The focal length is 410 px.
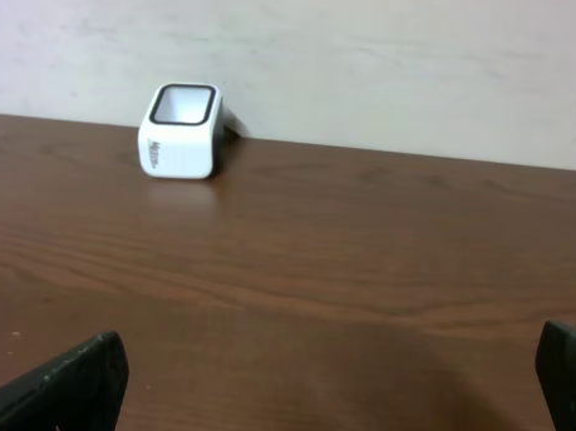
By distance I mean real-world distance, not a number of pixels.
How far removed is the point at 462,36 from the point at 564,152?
228 mm

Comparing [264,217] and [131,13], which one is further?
[131,13]

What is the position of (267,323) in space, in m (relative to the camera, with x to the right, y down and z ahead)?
(-0.015, 0.085, 0.322)

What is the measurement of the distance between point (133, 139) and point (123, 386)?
57.6 cm

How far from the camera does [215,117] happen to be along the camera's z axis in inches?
19.88

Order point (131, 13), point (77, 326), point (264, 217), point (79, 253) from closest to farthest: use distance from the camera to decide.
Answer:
1. point (77, 326)
2. point (79, 253)
3. point (264, 217)
4. point (131, 13)

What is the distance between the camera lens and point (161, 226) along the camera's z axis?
1.422 ft

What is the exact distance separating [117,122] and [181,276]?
1.326 ft

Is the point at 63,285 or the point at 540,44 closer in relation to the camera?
the point at 63,285

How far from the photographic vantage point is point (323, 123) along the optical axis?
603mm

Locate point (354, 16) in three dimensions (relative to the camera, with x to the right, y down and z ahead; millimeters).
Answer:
(86, -256, 515)

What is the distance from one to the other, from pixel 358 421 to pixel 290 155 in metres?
0.393

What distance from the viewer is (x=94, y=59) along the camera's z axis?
0.621 metres

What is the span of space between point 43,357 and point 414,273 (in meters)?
0.300

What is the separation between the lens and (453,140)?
1.889 feet

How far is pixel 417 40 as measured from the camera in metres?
0.514

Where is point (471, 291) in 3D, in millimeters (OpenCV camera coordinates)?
(164, 68, 350)

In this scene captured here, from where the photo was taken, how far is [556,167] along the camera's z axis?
564mm

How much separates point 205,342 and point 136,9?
47.8cm

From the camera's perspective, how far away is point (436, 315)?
1.075 feet

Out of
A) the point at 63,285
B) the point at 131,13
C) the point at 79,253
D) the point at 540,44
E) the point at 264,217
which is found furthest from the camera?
the point at 131,13

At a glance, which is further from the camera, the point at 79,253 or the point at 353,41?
the point at 353,41

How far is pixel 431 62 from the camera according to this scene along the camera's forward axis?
0.525 meters
